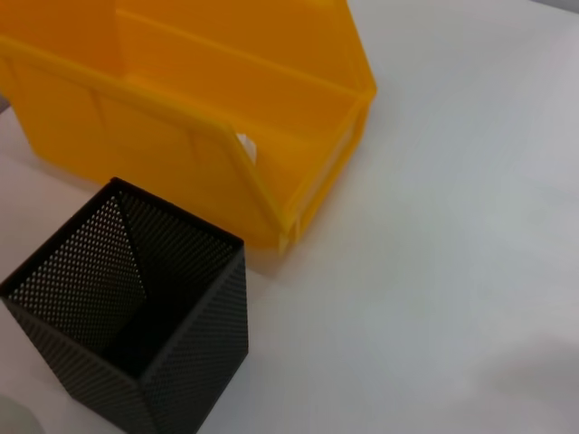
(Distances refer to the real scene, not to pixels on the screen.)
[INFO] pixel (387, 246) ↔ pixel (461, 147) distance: 117 mm
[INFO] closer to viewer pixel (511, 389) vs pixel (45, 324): pixel (45, 324)
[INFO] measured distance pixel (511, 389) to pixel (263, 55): 259 mm
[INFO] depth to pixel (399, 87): 467 mm
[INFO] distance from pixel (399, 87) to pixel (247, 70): 144 mm
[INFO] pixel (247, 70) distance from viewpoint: 393 mm
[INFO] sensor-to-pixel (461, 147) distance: 425 mm
